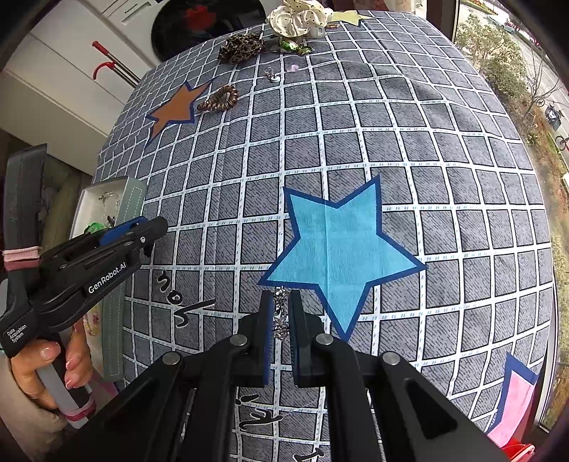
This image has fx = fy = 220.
Operator: Estimate the distance between the camera and the spot at pixel (384, 301). A rough figure will do. Use a full sentence.
Robot: The camera sees the spot at pixel (384, 301) at a depth of 0.15 m.
Operator: distance from camera to the spot at pixel (131, 196)? A rough figure will do. Use a full sentence.
Robot: From the lens, the spot at pixel (131, 196) is about 0.23 m away.
Operator: How far off is the spot at pixel (125, 209) from whoever took this picture? A rough figure will do. Use a full sentence.
Robot: The spot at pixel (125, 209) lies at roughly 0.23 m from the camera.
Operator: How far off is the spot at pixel (384, 301) from the spot at pixel (125, 209)? A rough figure will do. Use a full sentence.
Robot: The spot at pixel (384, 301) lies at a distance from the spot at pixel (125, 209) of about 0.30 m.
Operator: camera to the spot at pixel (269, 336) distance pls
A rough figure will do. Use a full sentence.
Robot: The spot at pixel (269, 336) has a depth from the camera of 0.09 m.
